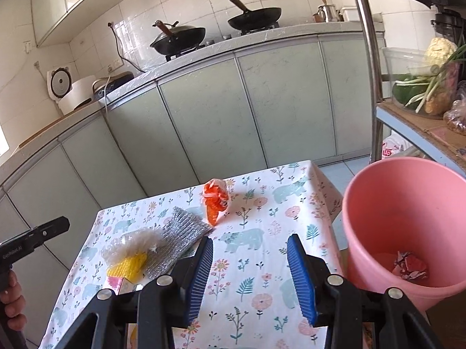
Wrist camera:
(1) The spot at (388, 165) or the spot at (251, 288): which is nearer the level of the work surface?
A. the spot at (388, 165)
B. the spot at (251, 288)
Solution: B
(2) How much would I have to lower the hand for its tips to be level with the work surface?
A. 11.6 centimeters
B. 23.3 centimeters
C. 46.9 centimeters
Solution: A
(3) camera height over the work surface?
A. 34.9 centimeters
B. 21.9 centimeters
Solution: B
